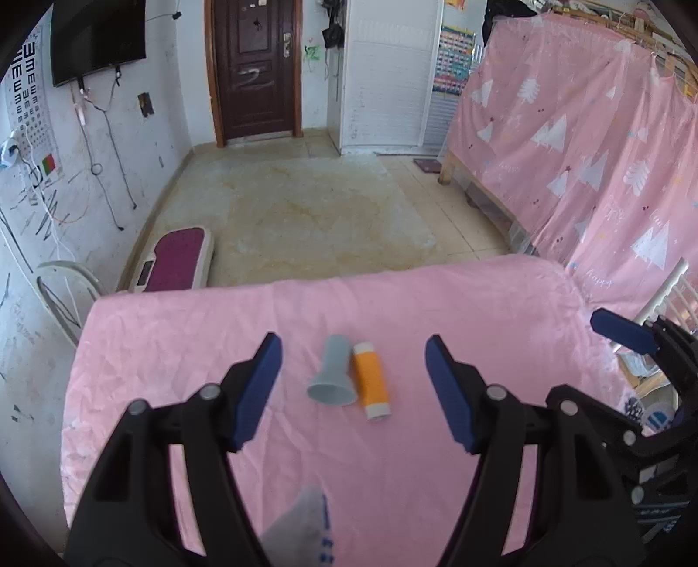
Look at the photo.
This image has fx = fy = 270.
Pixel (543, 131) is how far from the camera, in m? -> 0.998m
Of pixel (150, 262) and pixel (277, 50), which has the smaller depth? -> pixel (150, 262)
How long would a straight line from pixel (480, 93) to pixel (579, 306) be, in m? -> 1.709m
